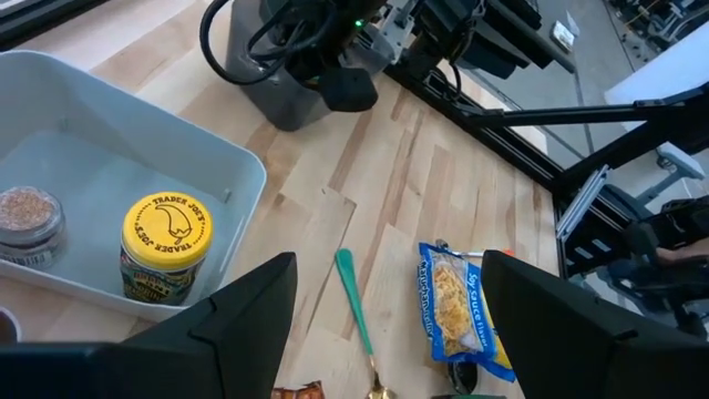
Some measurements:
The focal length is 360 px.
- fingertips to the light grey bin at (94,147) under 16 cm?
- no
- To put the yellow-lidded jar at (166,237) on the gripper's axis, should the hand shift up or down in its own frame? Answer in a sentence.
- For pointing at the yellow-lidded jar at (166,237), the required vertical shift in gripper coordinates is down.
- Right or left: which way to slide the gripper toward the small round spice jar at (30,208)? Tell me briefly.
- Easy: left.
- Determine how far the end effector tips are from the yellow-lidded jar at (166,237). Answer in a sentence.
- The fingertips are 15.5 cm from the yellow-lidded jar at (166,237).
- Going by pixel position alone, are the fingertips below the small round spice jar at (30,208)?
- Yes.
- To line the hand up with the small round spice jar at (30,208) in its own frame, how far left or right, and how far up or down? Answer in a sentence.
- To line the gripper up with the small round spice jar at (30,208) in its own frame, it should move 21.7 cm to the left and 2.5 cm down.
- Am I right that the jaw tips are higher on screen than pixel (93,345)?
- Yes.
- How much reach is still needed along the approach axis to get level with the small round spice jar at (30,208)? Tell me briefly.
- About 11.2 cm along the axis.
